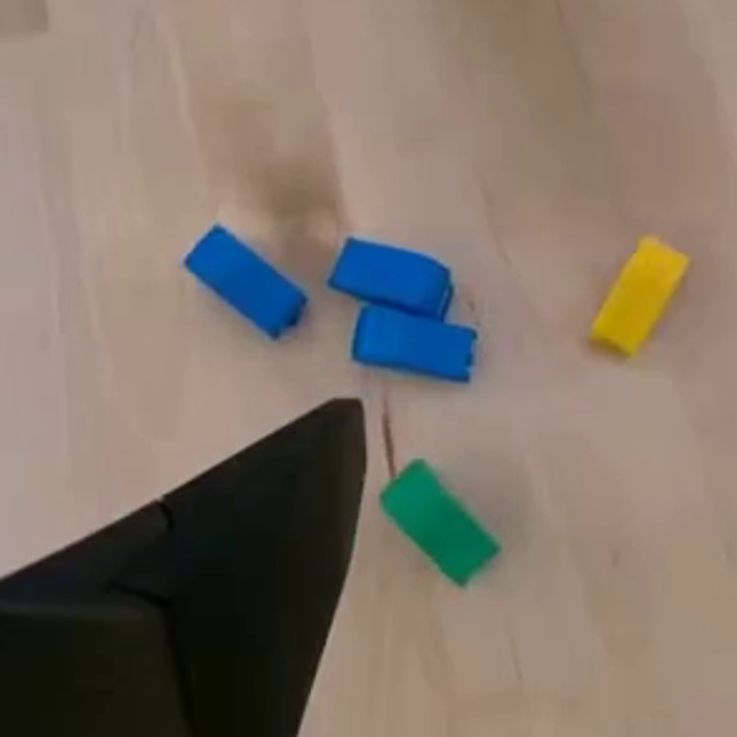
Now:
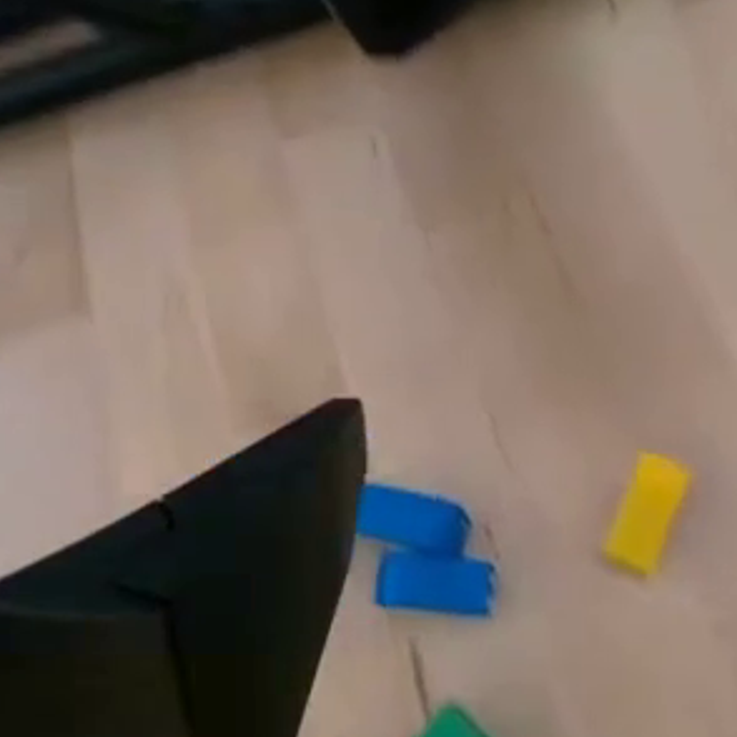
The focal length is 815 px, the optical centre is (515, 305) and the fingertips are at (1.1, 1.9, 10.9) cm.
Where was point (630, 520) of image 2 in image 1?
[620, 303]
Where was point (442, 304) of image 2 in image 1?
[441, 69]
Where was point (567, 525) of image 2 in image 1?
[554, 298]
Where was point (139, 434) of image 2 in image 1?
[101, 172]
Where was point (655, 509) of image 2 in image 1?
[647, 296]
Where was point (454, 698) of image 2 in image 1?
[424, 457]
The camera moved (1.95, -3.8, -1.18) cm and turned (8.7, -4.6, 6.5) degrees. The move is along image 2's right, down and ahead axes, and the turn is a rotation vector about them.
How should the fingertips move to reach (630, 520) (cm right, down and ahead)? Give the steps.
In image 1: (620, 303)
Lens distortion: small
Corrected for the turn = (620, 303) rotated by (-8.7, 4.6, -6.5) degrees = (695, 412)
Parallax in y = 412 - 520 = -108 px
Pixels from centre = 412 - 305 = 107 px
Depth = (focal length * move down - pixels from centre * move ahead) / parallax = (815 * (-3.8) - 107 * (-1.18)) / (-108) = (-3097 - (-126.26)) / (-108) = -2970.74 / (-108) = 27.5 cm
Right of the camera = (x - centre x) * depth / focal length = (630 - 515) * 27.5 / 815 = 3.9 cm
Down from the camera = (y - centre y) * depth / focal length = (520 - 305) * 27.5 / 815 = 7.3 cm
Offset = (right, down, depth) - fingertips = (3.9, 7.3, 27.5) - (1.1, 1.9, 10.9) = (2.8, 5.4, 16.6) cm
Would the fingertips close on that exact spot? no
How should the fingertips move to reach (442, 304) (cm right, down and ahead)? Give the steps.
In image 1: (441, 69)
Lens distortion: small
Corrected for the turn = (441, 69) rotated by (-8.7, 4.6, -6.5) degrees = (489, 205)
Parallax in y = 205 - 304 = -99 px
Pixels from centre = 205 - 305 = -100 px
Depth = (focal length * move down - pixels from centre * move ahead) / parallax = (815 * (-3.8) - (-100) * (-1.18)) / (-99) = (-3097 - 118) / (-99) = -3215 / (-99) = 32.5 cm
Right of the camera = (x - centre x) * depth / focal length = (442 - 515) * 32.5 / 815 = -2.9 cm
Down from the camera = (y - centre y) * depth / focal length = (304 - 305) * 32.5 / 815 = 0.0 cm
Offset = (right, down, depth) - fingertips = (-2.9, 0.0, 32.5) - (1.1, 1.9, 10.9) = (-4.0, -1.9, 21.6) cm
Would the fingertips close on that exact spot? no
